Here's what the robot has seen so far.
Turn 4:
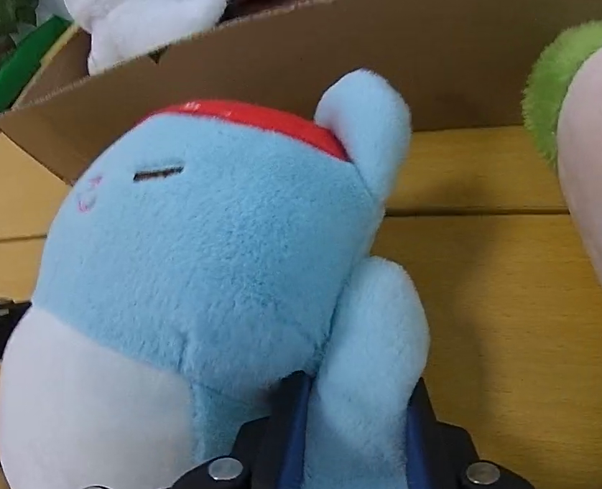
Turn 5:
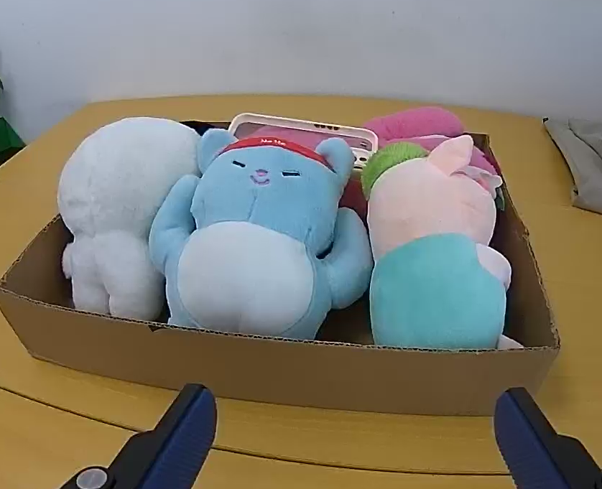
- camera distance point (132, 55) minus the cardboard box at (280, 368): 64 cm
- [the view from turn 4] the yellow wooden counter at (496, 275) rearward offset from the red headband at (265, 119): 3 cm
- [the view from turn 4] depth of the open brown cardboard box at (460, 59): 15 cm
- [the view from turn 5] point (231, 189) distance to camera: 31 cm
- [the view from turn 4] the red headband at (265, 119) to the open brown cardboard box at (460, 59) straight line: 9 cm
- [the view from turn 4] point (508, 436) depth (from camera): 12 cm
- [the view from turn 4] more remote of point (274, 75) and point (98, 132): point (98, 132)
